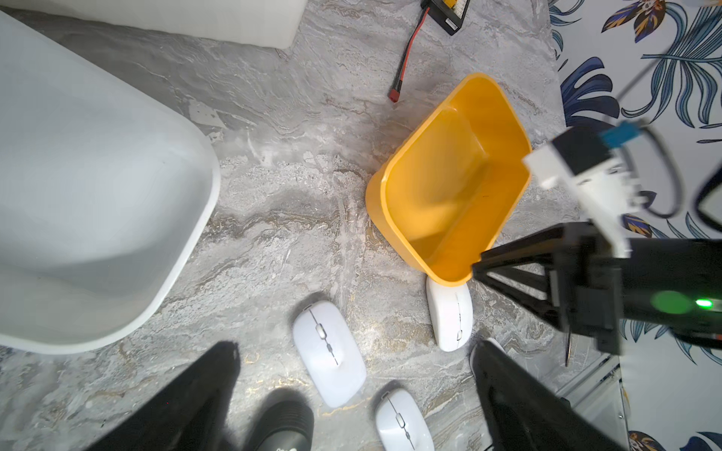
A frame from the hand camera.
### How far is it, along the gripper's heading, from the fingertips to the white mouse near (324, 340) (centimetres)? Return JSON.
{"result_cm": 12}

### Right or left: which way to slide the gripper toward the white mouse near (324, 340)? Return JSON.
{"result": "left"}

